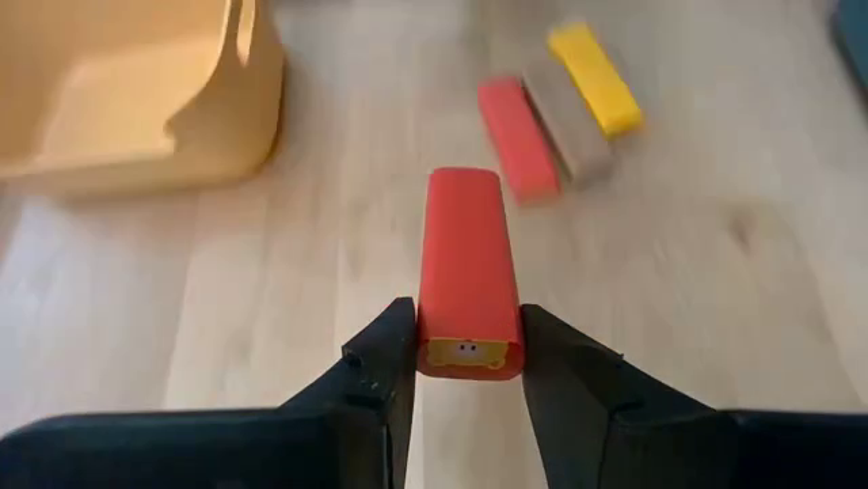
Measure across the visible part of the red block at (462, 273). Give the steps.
Physical size ≈ 2.4 cm
Endpoints: (423, 274), (513, 272)
Size in the image = √((513 - 423)² + (274 - 272)²) = 90 px
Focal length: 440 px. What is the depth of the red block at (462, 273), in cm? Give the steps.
Distance from the camera = focal length × physical size / size in the image = 440 × 2.4 / 90 = 11.7 cm
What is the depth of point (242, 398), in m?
0.23
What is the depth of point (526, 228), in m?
0.24
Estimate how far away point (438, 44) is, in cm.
28.6
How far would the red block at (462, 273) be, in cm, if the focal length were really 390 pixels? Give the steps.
Distance from the camera = focal length × physical size / size in the image = 390 × 2.4 / 90 = 10.4 cm
